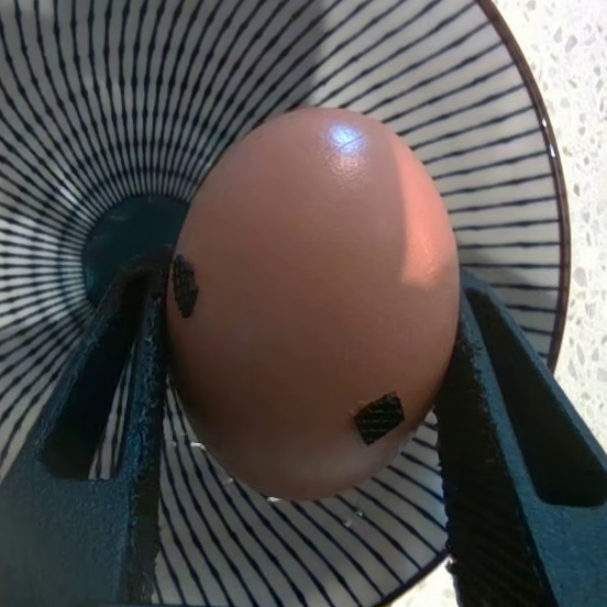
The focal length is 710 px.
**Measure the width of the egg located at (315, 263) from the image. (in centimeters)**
4.0cm

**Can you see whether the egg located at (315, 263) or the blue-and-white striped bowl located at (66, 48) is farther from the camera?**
The blue-and-white striped bowl

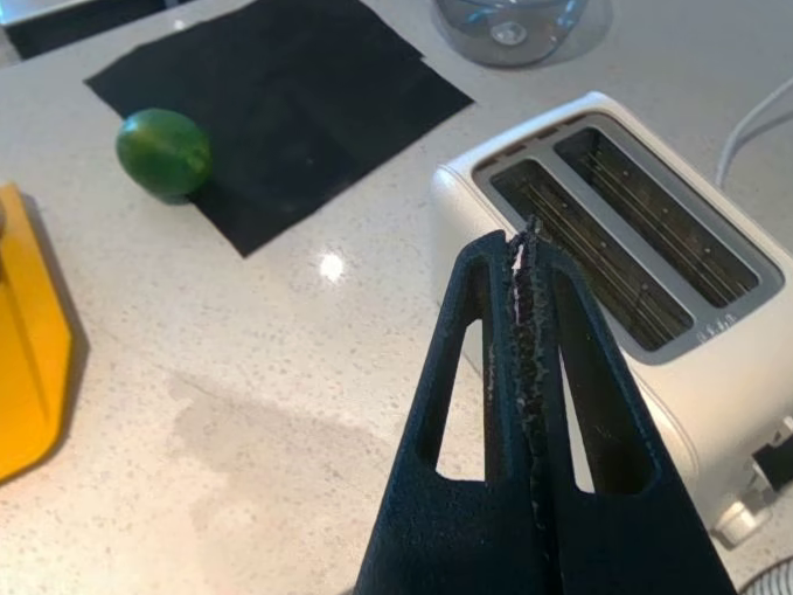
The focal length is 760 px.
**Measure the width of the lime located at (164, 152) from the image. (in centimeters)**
7.0cm

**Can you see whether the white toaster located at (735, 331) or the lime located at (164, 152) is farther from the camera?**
The lime

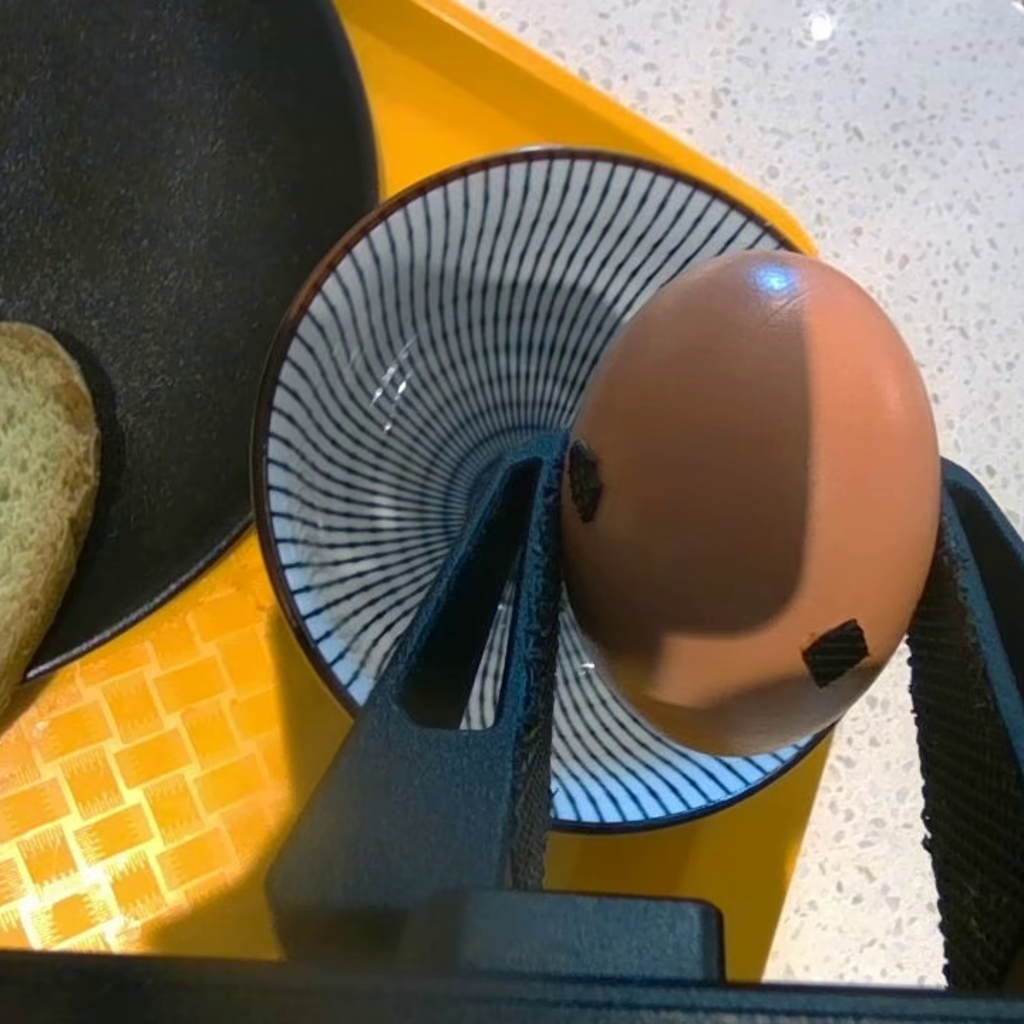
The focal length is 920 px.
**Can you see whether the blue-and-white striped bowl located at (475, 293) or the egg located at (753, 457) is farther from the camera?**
The blue-and-white striped bowl

